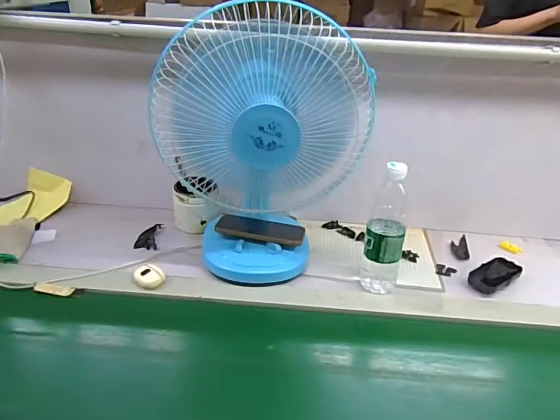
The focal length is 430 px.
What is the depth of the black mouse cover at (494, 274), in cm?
78.0
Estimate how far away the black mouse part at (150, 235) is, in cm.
87.3
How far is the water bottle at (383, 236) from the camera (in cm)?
73.2
